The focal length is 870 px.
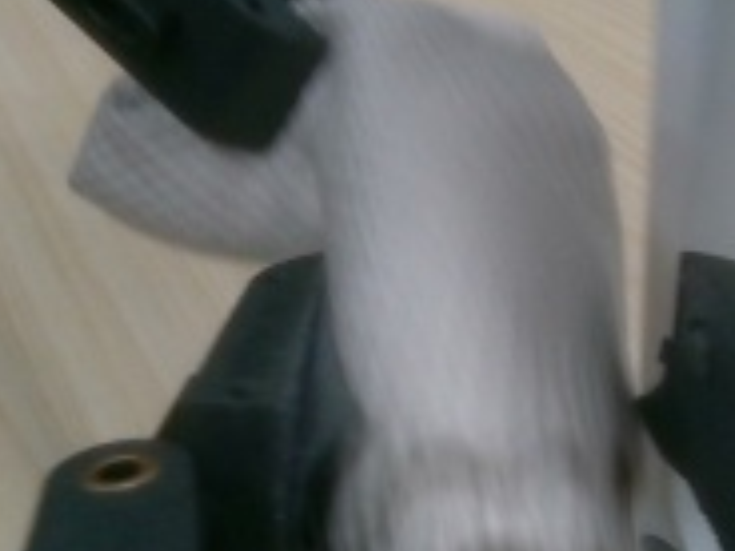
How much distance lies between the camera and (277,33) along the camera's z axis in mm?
113

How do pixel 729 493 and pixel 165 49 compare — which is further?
pixel 165 49

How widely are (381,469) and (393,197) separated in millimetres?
42

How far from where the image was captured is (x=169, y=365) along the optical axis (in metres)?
0.250

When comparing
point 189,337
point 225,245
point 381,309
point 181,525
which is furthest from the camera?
point 189,337

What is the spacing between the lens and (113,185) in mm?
135

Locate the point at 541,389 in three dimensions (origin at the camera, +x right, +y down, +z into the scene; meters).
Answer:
(0.016, 0.011, 0.080)

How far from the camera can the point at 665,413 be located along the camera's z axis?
92mm

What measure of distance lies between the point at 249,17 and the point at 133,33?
0.018m

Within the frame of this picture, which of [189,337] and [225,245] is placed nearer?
[225,245]

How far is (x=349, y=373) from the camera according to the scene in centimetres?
8.2

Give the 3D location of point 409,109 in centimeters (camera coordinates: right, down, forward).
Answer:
(0.6, -2.2, 11.4)

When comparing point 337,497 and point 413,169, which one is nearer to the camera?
point 337,497

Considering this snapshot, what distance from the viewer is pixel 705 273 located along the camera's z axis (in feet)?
0.301

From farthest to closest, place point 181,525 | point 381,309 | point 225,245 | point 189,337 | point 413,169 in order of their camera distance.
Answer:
point 189,337, point 225,245, point 413,169, point 381,309, point 181,525

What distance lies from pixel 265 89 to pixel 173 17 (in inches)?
0.60

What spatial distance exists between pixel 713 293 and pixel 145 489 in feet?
0.192

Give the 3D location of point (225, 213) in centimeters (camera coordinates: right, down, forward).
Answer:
(-2.1, -0.9, 13.1)

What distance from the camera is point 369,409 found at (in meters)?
0.079

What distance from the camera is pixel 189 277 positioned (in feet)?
0.900

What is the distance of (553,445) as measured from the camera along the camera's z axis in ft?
0.258

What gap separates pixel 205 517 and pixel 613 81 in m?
0.322

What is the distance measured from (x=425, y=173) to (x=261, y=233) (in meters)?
0.031
